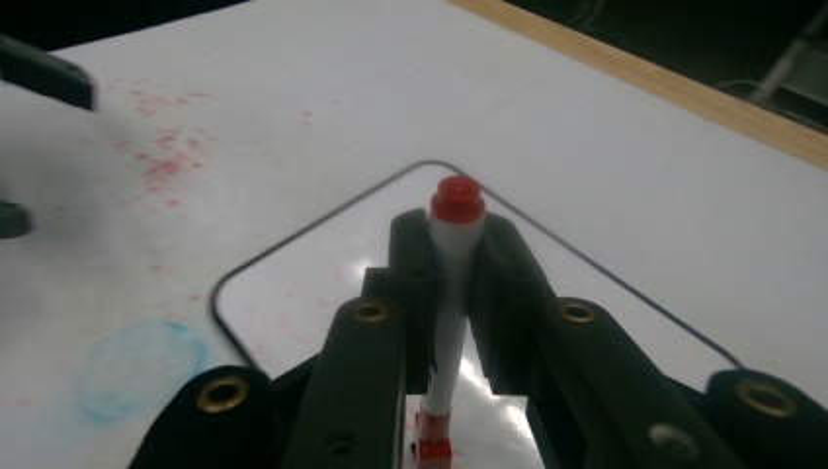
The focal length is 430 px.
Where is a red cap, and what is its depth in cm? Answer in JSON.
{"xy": [457, 206], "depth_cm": 8.9}
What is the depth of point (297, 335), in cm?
18.7
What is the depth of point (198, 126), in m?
0.285
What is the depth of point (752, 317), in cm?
21.2
